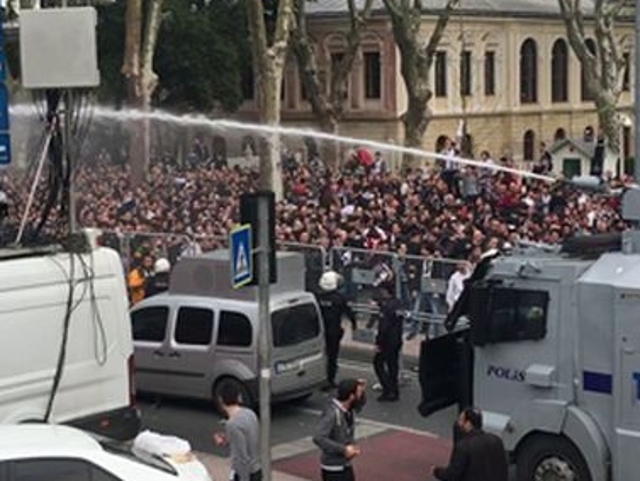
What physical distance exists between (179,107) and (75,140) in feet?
134

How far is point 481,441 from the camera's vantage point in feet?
32.0

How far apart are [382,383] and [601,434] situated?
5580mm

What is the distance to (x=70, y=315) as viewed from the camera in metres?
12.2

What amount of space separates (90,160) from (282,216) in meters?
21.6

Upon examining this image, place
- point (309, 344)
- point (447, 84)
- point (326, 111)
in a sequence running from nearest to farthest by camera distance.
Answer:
point (309, 344) → point (326, 111) → point (447, 84)

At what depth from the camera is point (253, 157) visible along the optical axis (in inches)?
2135

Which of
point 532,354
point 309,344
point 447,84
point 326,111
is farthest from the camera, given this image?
point 447,84

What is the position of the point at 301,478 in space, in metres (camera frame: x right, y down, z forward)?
(-0.19, 2.39, 13.63)

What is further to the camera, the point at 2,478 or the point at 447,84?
the point at 447,84

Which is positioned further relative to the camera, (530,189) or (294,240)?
(530,189)

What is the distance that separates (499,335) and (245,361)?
438 centimetres

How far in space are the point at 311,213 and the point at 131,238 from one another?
521 centimetres

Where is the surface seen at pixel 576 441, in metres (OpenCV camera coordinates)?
(2.18, 1.71, 11.70)

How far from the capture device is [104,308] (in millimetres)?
12478

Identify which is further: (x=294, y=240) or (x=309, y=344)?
(x=294, y=240)

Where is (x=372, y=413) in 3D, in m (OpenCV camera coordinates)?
(0.63, 2.08, 16.39)

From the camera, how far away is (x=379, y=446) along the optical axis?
48.8ft

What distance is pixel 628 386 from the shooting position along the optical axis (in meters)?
11.4

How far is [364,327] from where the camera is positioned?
21199 millimetres

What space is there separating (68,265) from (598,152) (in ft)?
64.3

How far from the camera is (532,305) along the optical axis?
12.0 meters

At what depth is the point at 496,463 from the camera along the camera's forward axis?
9.76 meters
